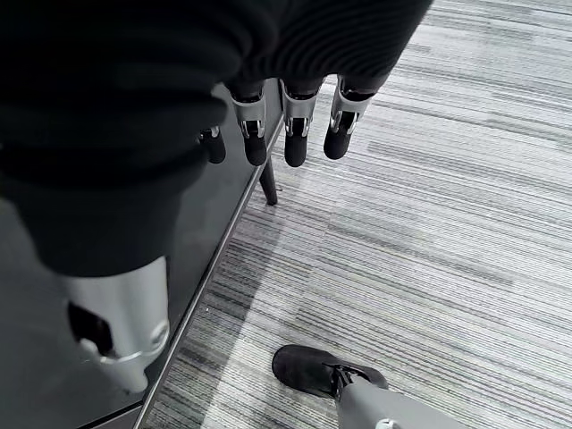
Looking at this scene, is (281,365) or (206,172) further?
(281,365)

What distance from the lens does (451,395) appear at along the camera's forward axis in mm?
469

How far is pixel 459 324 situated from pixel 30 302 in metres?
0.596

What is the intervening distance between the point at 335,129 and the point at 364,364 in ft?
1.544

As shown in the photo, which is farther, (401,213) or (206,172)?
(401,213)

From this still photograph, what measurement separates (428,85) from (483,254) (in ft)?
1.374

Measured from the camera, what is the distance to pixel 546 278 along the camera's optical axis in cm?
50.8

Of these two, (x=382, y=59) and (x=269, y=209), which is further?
(x=269, y=209)

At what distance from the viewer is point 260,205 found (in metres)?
0.630

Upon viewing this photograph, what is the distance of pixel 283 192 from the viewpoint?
633mm

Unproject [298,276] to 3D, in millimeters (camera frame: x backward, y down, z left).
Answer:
(-566, 98, -53)

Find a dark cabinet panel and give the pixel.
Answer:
(179, 233)

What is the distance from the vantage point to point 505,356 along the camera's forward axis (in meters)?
0.477

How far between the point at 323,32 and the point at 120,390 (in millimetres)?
279

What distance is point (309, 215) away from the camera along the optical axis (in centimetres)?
60.7

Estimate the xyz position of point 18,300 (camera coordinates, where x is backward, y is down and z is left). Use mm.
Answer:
(-131, 34, 118)

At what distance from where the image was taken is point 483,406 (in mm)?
458

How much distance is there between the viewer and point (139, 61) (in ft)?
0.148
